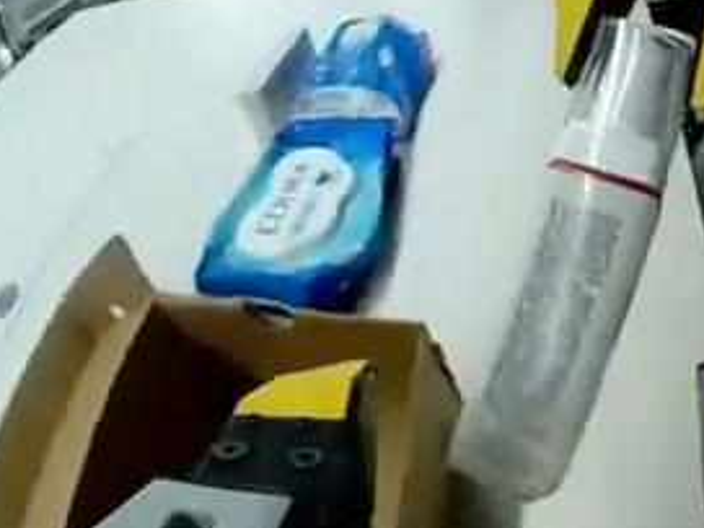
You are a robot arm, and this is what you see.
Prompt: Is the separation between the blue soft wipes pack at pixel 317,172 and the camera under 62 centimetres? True or false?
Response: true

Prompt: Is the separation between the surface at 242,91 and the camera under 100 centimetres? True or false?
Response: true

Prompt: Is the separation between the white table at pixel 84,107 and the camera under 50 centimetres? True or false?
Response: false

Prompt: Is the separation between the surface at 91,319 and the camera under 20 centimetres? True or false?
Response: false

Prompt: Is the separation between the surface at 306,244 and the camera under 63 centimetres? True or false?
Response: true

